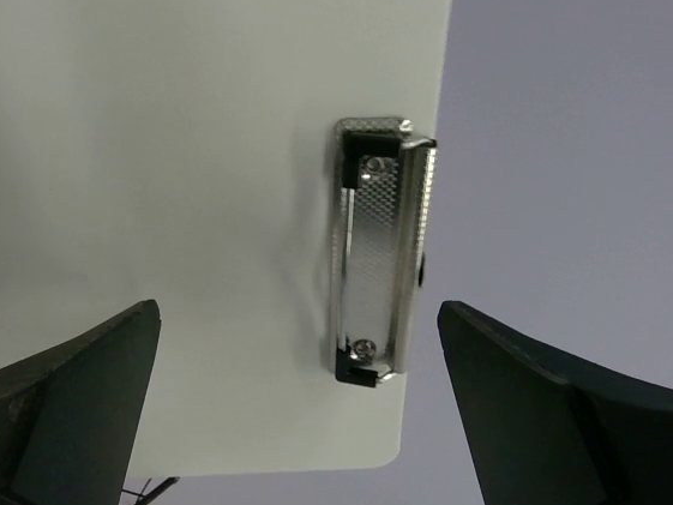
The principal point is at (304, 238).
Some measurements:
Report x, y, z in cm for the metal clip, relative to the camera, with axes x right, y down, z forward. (2.6, 0.3, 15.2)
